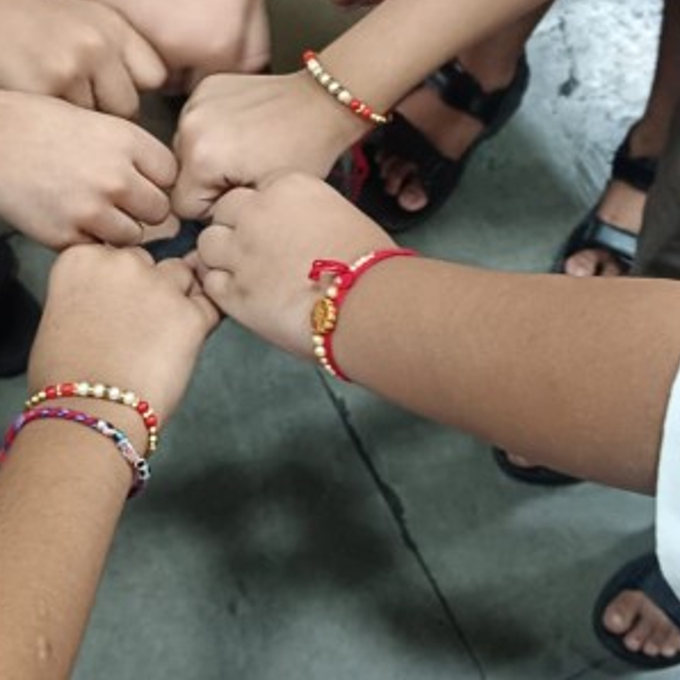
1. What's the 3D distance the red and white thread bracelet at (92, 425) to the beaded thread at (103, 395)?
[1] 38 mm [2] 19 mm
[2]
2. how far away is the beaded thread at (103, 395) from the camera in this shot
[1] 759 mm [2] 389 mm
[1]
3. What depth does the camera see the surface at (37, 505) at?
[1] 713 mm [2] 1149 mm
[1]
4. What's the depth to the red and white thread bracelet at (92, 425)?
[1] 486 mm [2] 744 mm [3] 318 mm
[2]
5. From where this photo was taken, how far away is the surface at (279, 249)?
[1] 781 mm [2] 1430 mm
[1]
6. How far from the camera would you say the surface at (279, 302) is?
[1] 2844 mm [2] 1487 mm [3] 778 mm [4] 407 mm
[3]
